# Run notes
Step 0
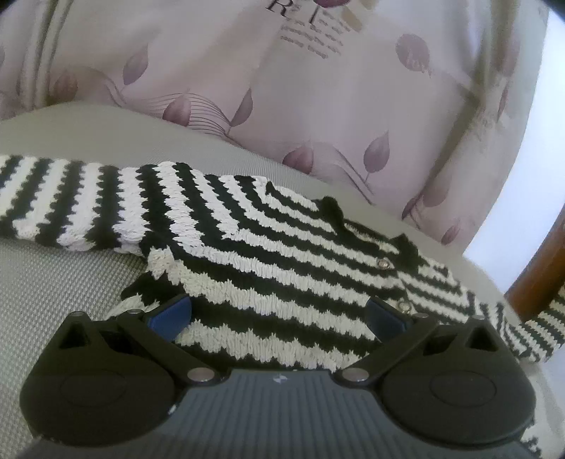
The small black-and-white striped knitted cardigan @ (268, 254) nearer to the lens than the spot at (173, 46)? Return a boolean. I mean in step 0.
True

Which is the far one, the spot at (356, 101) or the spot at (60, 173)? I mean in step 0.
the spot at (356, 101)

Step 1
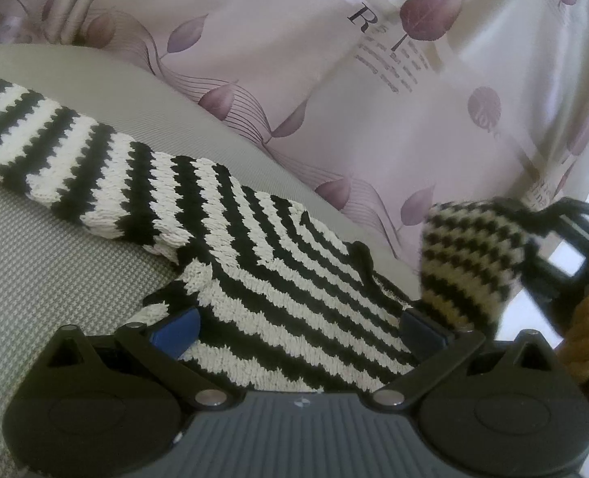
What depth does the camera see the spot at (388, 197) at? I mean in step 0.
Looks like 21.1 inches.

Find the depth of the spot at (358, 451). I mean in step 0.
It's roughly 1.4 inches from the lens.

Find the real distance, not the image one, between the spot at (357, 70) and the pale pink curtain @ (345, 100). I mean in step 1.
Estimated: 2.0 inches.

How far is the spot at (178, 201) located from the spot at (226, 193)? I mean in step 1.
About 2.2 inches apart.

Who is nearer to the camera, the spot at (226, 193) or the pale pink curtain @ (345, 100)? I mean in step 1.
Looks like the spot at (226, 193).

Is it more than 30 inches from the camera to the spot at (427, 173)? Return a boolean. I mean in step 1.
False

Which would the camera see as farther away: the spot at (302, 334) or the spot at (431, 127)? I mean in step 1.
That's the spot at (431, 127).

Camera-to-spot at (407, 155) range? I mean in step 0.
Maybe 18.9 inches.

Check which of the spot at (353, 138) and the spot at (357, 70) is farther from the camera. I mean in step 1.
The spot at (353, 138) sits farther back.

